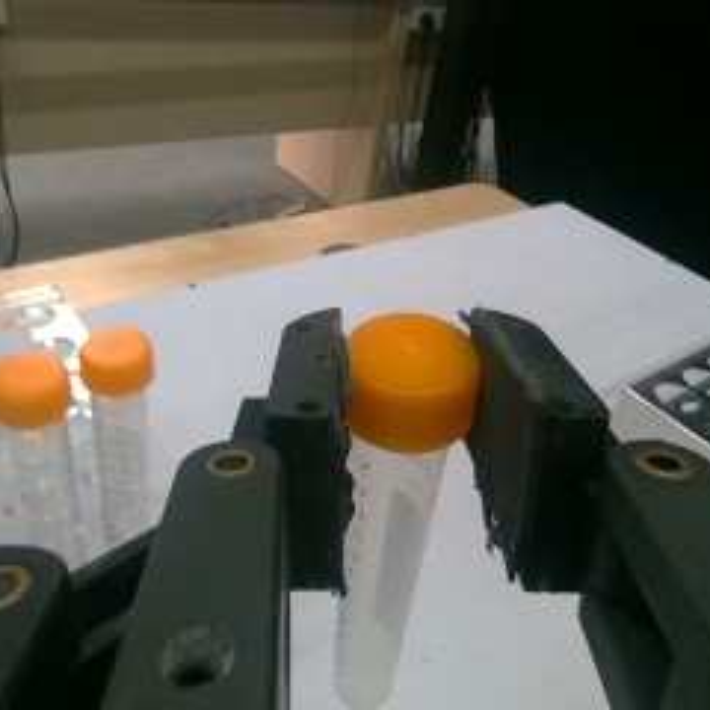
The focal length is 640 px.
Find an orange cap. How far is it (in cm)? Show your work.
Location: (116, 353)
Edge pixels: (81, 360), (152, 360)
Size in pixels = 152 - 81 = 71 px
Physical size ≈ 1.9 cm
Depth = focal length * physical size / size in pixels = 640 * 1.9 / 71 = 17.1 cm
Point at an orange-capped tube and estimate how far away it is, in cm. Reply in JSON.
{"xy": [28, 377], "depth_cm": 17.1}
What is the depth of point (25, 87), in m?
1.328
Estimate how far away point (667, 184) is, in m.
1.146
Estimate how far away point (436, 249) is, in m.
0.524
